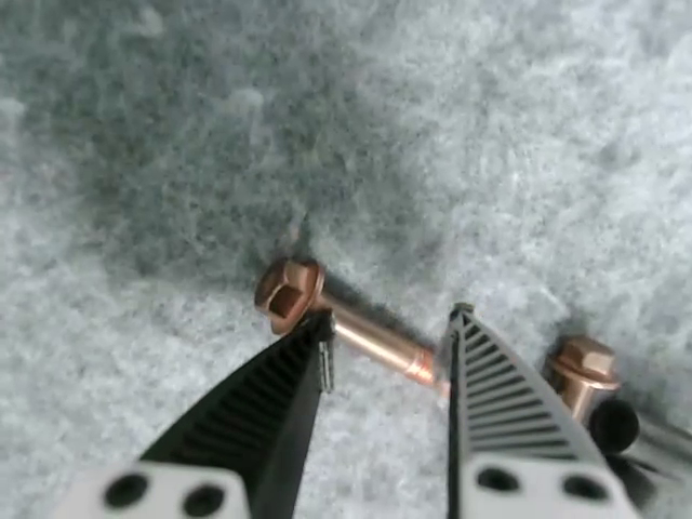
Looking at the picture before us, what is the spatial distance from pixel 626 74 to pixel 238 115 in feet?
0.361

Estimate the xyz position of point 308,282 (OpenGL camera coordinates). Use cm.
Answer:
(-0.9, -0.6, -12.4)

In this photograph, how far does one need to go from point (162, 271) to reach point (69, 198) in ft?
0.085

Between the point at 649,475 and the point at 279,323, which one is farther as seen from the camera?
the point at 649,475

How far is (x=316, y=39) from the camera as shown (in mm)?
117

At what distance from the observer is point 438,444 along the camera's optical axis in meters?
0.148

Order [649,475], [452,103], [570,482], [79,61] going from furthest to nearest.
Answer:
[649,475] → [452,103] → [79,61] → [570,482]

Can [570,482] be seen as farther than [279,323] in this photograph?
No

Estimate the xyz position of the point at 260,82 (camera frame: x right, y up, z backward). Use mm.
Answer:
(-20, 42, -116)

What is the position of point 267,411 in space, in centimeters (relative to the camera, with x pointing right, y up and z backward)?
(-1.6, -3.0, -9.7)

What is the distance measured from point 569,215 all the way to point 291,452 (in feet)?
0.338

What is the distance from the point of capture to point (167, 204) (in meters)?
0.116

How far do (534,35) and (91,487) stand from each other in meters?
0.141

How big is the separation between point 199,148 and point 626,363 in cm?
14.6

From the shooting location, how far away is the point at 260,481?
7.9cm

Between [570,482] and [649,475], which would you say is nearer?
[570,482]

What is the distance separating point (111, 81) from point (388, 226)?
0.242 feet

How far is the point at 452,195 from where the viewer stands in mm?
133

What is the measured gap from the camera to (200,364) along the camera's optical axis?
12.5 centimetres

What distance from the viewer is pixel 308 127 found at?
0.396 ft

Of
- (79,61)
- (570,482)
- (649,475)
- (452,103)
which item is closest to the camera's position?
(570,482)

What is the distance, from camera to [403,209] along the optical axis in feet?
0.429

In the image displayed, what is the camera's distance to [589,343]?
146 mm
